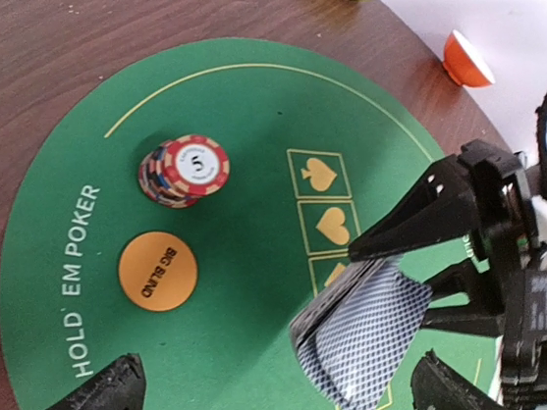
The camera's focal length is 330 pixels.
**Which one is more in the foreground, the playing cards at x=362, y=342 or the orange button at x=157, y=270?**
The closer one is the playing cards.

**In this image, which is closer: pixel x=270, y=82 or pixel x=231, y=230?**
Pixel x=231, y=230 is closest.

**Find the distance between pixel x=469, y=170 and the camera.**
About 5.8 inches.

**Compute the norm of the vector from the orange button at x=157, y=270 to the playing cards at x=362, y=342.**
~4.9 inches

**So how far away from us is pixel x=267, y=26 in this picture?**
That's 12.7 inches.

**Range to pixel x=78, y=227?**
Depth: 7.1 inches.

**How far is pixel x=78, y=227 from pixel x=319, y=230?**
Approximately 6.8 inches.

